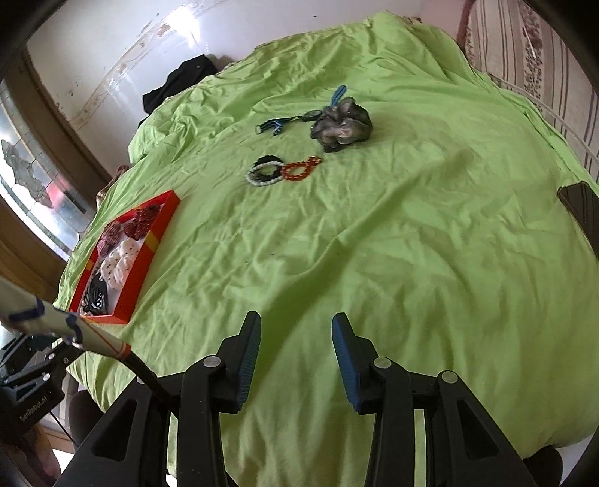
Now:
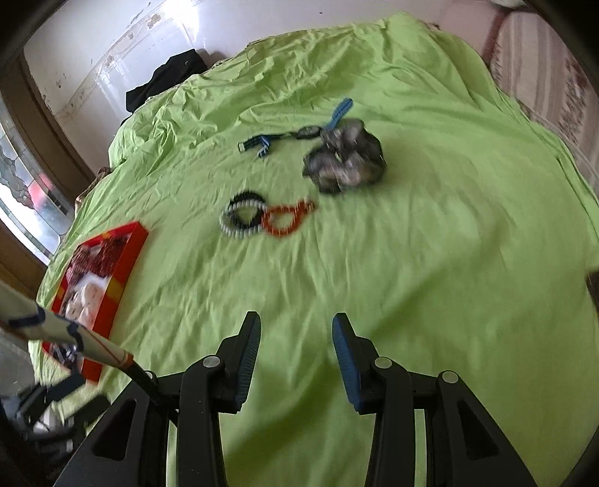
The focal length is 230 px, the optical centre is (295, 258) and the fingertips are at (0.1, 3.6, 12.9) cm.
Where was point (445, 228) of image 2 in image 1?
[419, 159]
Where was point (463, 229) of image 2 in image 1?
[433, 158]
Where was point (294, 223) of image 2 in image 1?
[306, 171]
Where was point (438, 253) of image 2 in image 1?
[414, 173]
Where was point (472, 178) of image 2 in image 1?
[443, 131]
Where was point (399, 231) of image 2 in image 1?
[385, 165]
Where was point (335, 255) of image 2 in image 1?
[338, 184]
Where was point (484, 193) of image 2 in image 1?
[453, 138]
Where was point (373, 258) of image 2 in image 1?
[367, 181]
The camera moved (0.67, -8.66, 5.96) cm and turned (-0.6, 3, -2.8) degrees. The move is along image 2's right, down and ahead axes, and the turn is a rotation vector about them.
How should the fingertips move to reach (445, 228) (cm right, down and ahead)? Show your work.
Same point in image 1: (419, 159)
Lens distortion: too large to triangulate
Depth: about 17.7 cm
Right of the camera: about 13.7 cm
Down from the camera: about -2.7 cm
From the fingertips = (right, down, depth) - fingertips = (13.7, -2.7, 17.7) - (0.1, 3.6, 12.9) = (13.6, -6.3, 4.8) cm
Between the fingers? no
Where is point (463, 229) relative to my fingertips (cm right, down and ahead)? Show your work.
Same point in image 1: (433, 158)
Lens distortion: too large to triangulate
Depth: about 16.5 cm
Right of the camera: about 15.0 cm
Down from the camera: about -2.6 cm
From the fingertips = (right, down, depth) - fingertips = (15.0, -2.6, 16.5) - (0.1, 3.6, 12.9) = (14.9, -6.2, 3.6) cm
Between the fingers? no
